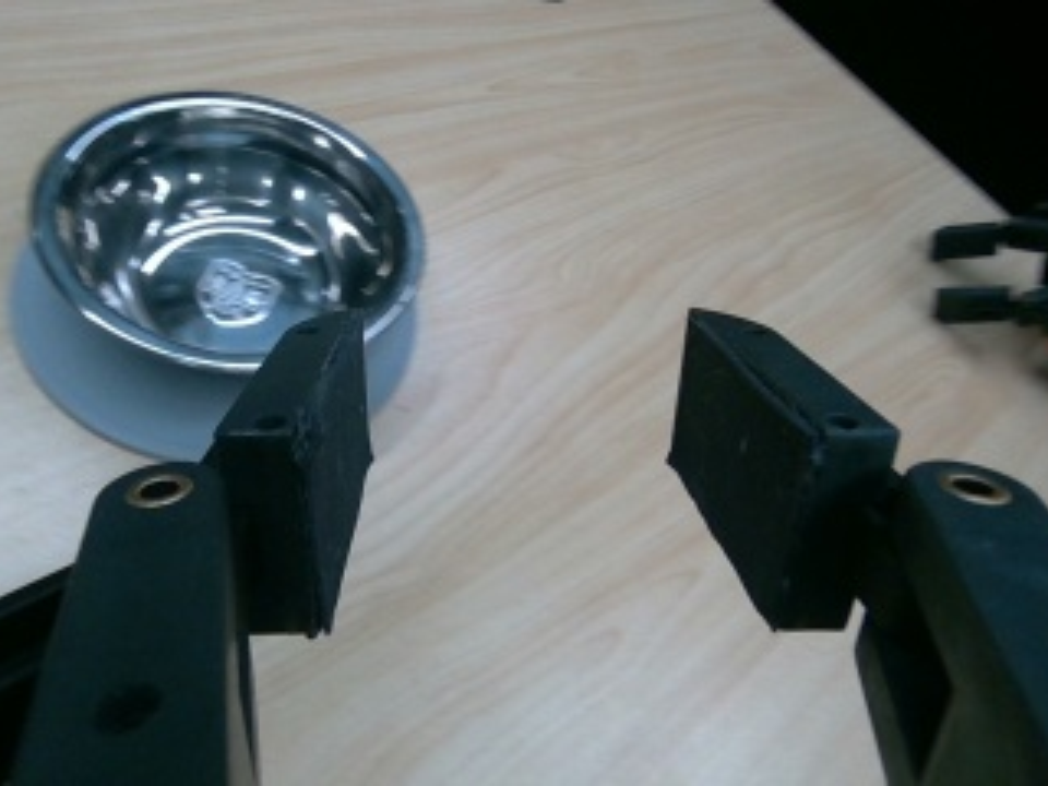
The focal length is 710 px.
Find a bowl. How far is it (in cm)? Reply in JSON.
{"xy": [227, 224], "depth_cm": 31.0}
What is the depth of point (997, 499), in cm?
7.0
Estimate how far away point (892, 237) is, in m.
0.50
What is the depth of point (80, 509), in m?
0.24
